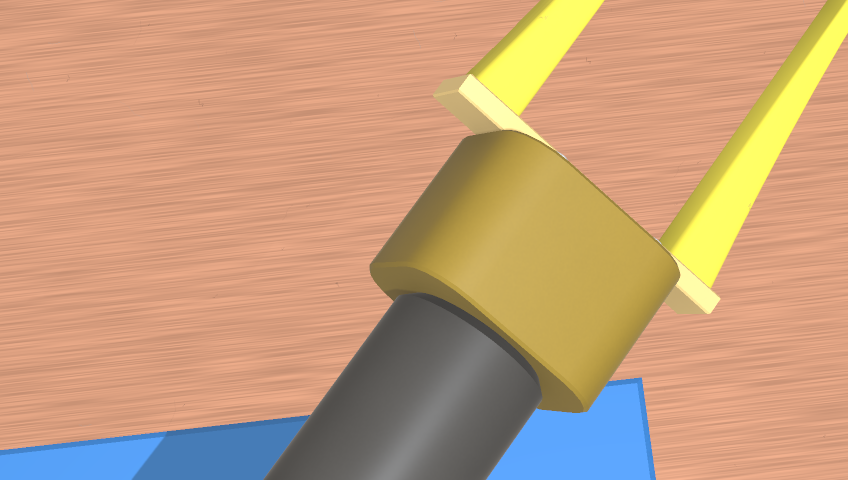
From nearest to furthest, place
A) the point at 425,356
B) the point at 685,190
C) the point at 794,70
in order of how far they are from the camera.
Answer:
the point at 425,356, the point at 794,70, the point at 685,190

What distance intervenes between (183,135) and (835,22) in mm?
1051

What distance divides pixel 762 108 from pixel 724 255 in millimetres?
44

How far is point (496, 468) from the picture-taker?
0.727 metres

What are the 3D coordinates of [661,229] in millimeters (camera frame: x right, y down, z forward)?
(168, -7, 1624)

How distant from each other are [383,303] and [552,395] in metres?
1.023

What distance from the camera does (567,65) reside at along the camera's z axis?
1.652 m

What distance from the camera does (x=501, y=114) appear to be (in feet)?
1.927

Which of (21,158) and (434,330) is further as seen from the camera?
(21,158)

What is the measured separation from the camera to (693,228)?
2.000 feet

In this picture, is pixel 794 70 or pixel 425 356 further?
pixel 794 70

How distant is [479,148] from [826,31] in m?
0.109

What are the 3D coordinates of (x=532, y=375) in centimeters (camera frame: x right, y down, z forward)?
(2.7, 3.4, 57.7)

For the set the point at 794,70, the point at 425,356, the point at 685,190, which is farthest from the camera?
the point at 685,190

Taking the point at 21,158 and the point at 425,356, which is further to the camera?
the point at 21,158

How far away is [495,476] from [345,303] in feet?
2.917

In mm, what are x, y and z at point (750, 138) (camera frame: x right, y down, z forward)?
(88, -27, 618)

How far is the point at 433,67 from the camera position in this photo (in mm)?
1652

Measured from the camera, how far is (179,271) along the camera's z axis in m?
1.618

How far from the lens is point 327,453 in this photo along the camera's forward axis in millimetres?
562

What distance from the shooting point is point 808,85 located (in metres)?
0.625

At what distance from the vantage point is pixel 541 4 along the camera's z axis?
60.3cm

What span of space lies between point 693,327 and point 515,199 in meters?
1.052
